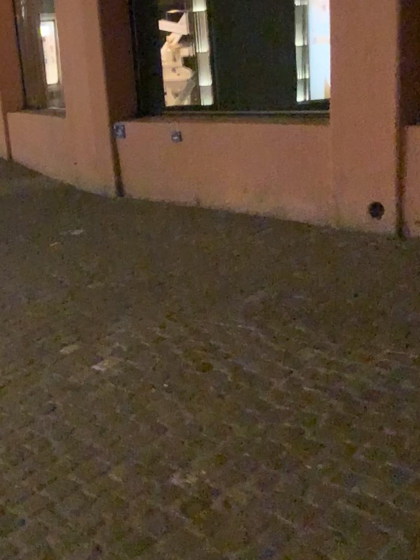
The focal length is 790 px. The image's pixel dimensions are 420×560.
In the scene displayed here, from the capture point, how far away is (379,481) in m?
2.32

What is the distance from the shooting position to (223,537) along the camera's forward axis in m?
2.14

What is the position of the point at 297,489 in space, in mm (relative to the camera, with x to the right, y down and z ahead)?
(251, 603, 2320)

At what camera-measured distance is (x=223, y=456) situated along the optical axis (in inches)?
99.7

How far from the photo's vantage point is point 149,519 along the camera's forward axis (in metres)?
2.25

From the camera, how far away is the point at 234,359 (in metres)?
3.23

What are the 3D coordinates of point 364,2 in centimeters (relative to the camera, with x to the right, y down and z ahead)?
(89, -160, 463)

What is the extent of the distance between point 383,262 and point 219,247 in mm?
1033

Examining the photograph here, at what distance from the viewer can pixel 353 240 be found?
4.67m

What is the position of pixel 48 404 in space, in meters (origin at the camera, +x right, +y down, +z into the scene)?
(-0.62, 0.48, 3.03)

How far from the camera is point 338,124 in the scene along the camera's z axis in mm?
4950

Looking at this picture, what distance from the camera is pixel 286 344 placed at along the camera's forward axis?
3.33 metres

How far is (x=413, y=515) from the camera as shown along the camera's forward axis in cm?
215
